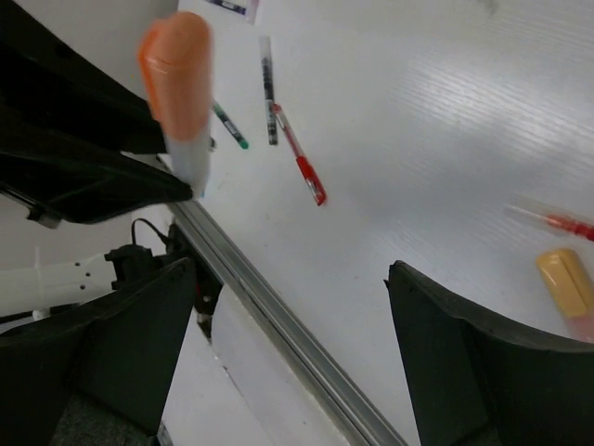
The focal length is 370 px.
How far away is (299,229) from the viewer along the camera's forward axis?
0.460 meters

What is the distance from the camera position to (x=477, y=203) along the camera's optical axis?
0.299m

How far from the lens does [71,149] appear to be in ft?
0.531

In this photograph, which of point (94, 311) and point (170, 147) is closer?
point (94, 311)

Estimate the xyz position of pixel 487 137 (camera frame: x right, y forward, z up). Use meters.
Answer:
(0.146, 0.289, 0.066)

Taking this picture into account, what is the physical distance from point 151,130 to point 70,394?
150mm

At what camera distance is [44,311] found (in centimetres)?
52.4

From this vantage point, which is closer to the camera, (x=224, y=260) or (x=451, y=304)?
(x=451, y=304)

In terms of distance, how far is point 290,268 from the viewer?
1.573 feet

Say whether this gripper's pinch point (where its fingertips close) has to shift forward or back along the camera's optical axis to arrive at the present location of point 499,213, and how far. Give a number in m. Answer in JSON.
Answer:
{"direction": "forward", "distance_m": 0.138}

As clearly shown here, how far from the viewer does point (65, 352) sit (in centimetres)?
7.0

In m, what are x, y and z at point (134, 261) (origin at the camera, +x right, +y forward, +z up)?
(-0.269, 0.570, -0.065)

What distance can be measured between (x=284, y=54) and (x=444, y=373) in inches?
17.33

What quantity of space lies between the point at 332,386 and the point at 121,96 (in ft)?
1.289

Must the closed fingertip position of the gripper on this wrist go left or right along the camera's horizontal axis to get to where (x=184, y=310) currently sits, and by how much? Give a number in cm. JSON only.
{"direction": "left", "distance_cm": 3.9}

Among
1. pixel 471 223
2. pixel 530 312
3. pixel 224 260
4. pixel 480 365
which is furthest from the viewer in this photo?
pixel 224 260

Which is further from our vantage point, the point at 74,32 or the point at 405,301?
the point at 74,32

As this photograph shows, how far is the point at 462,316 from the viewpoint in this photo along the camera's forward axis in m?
0.087

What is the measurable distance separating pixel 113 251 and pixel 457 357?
1.896 ft

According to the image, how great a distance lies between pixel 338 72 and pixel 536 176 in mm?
225

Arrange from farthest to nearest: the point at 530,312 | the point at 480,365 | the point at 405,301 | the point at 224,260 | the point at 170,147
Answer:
the point at 224,260 > the point at 530,312 > the point at 170,147 > the point at 405,301 > the point at 480,365

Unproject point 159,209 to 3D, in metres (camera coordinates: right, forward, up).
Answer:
(-0.306, 0.761, 0.023)

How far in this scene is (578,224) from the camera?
0.817 feet

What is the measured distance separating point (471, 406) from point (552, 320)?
24.5 centimetres

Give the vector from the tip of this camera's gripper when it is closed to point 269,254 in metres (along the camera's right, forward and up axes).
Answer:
(-0.044, 0.360, -0.028)

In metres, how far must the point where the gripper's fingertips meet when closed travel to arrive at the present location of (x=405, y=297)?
0.047

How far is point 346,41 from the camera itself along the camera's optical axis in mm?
382
